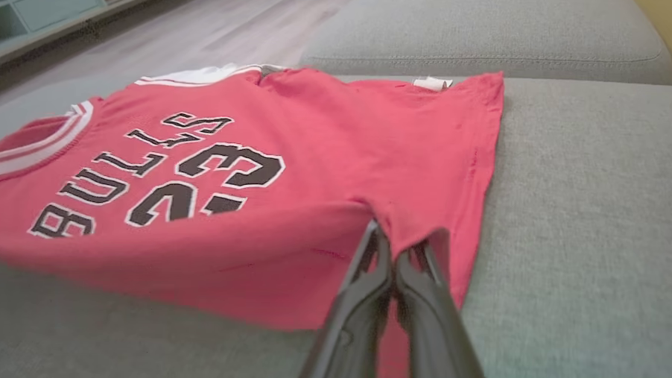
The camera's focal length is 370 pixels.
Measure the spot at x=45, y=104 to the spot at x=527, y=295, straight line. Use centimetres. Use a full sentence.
distance from the spot at x=45, y=104 to the spot at x=527, y=295 is roughly 55 centimetres
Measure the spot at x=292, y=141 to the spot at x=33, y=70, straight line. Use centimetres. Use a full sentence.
distance from the spot at x=292, y=141 to the spot at x=33, y=70 is roughly 236 centimetres
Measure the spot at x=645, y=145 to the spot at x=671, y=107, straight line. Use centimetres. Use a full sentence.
distance from the spot at x=645, y=145 to the spot at x=671, y=107 is roughly 7 centimetres
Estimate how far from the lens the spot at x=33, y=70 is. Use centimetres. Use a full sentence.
From the viewpoint of this photo, the spot at x=33, y=70 is 203 centimetres away.
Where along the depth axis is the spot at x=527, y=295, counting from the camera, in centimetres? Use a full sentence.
Measured from the camera, the spot at x=527, y=295 is 15 centimetres away.
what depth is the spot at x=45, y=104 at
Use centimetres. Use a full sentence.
The estimated depth of the spot at x=45, y=104 from the camera is 48 centimetres.
